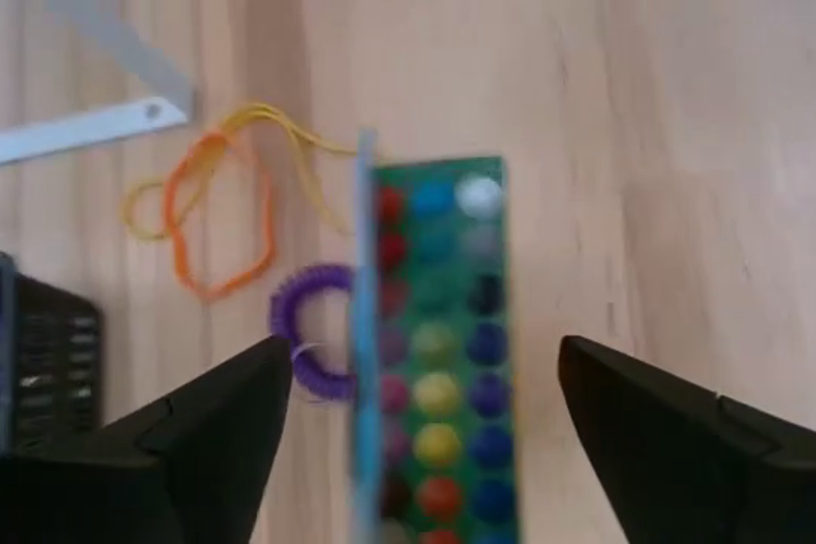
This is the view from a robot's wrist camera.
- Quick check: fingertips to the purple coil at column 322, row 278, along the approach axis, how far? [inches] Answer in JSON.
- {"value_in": 3.0}
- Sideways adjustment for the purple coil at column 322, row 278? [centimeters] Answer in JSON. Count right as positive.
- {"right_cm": -3.4}
